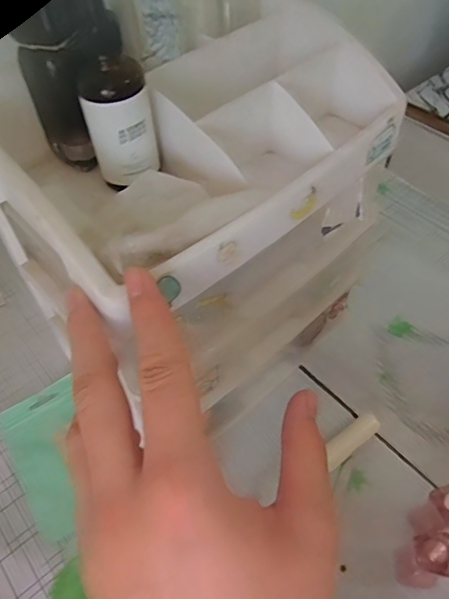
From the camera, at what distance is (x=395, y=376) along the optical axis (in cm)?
44.3

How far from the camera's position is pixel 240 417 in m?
0.414

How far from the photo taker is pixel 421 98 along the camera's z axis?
2.878 feet

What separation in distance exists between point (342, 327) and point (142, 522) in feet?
1.128

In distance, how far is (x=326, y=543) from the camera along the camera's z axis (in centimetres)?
18.5

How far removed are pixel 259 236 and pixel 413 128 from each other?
2.512 ft

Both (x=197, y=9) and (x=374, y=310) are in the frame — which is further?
(x=374, y=310)

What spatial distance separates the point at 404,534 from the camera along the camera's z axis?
0.360m

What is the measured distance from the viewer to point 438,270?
0.521 m

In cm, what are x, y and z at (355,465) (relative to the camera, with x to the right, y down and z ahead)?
(10.6, 13.5, 39.3)

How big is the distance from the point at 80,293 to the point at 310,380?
0.271 metres

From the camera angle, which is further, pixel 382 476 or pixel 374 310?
pixel 374 310

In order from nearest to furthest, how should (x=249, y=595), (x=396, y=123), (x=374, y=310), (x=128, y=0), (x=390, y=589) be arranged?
(x=249, y=595), (x=128, y=0), (x=396, y=123), (x=390, y=589), (x=374, y=310)

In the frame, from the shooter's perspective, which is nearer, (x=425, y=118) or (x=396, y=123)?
(x=396, y=123)

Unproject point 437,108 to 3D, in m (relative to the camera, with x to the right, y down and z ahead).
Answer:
(0.373, -0.334, 0.857)

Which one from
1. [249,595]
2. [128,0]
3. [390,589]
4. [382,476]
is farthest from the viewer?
[382,476]

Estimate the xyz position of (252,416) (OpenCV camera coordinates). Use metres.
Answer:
(0.024, 0.102, 0.419)

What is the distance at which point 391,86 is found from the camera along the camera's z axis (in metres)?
0.301

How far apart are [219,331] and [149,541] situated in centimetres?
15.3

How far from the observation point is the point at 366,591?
13.34 inches

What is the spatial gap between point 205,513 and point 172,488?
0.58 inches

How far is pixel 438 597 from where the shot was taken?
1.110ft

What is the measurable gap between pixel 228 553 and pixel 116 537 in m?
0.041
